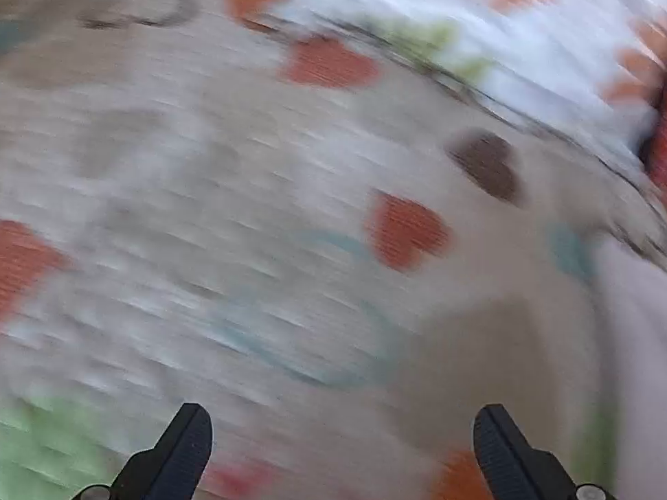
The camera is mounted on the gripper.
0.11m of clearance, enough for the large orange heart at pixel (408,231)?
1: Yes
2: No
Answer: 1
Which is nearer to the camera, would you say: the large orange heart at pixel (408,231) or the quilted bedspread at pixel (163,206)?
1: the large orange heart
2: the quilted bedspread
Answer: 2
